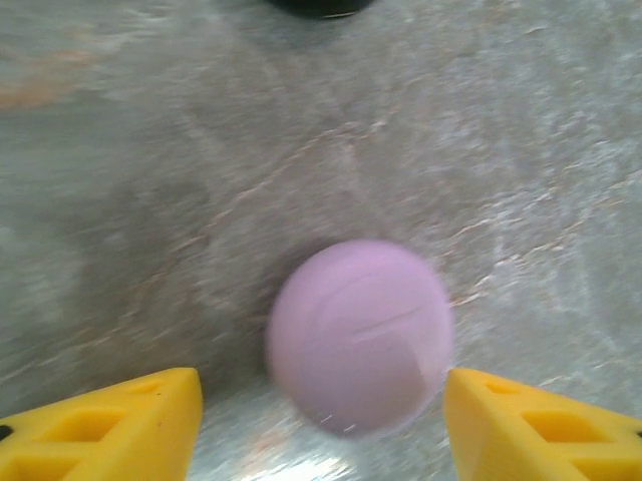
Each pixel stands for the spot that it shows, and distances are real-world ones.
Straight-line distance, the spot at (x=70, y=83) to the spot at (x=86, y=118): 0.8 centimetres.
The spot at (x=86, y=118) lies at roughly 8.4 centimetres from the camera.
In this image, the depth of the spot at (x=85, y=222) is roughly 8.5 centimetres.
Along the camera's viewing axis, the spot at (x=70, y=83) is 8.3 centimetres out.
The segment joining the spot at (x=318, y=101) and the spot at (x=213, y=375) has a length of 7.5 centimetres.
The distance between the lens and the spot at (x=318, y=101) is 10.5 centimetres.
